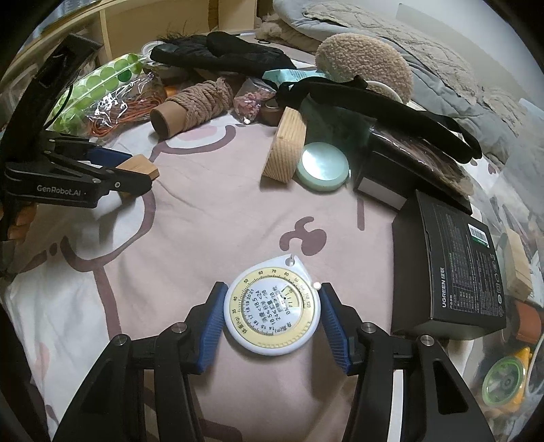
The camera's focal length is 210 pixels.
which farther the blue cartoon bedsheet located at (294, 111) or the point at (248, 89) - No blue cartoon bedsheet in view.
viewer distance to the pink bedsheet located at (211, 211) - 15.4 cm.
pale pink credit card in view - 0.
camera-to-point at (148, 153) distance - 18.8 cm.
